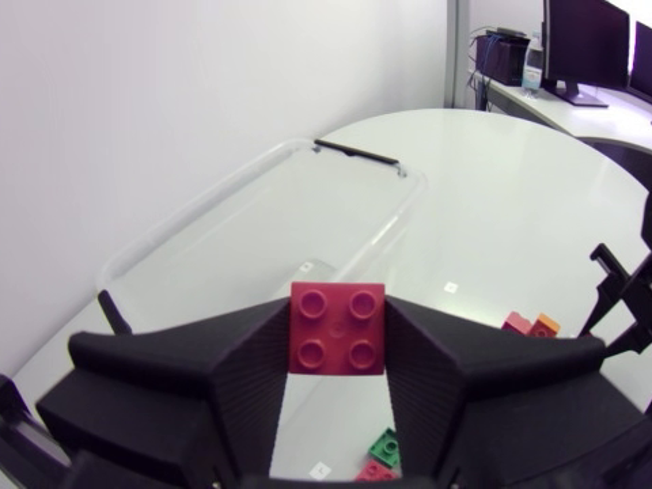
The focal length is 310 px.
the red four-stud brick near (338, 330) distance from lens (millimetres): 97
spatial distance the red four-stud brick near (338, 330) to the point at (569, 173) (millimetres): 758
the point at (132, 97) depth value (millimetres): 386
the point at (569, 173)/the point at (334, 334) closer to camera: point at (334, 334)
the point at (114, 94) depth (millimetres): 359
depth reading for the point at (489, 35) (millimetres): 1010
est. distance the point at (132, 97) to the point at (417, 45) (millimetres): 1039
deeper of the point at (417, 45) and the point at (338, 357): point at (417, 45)
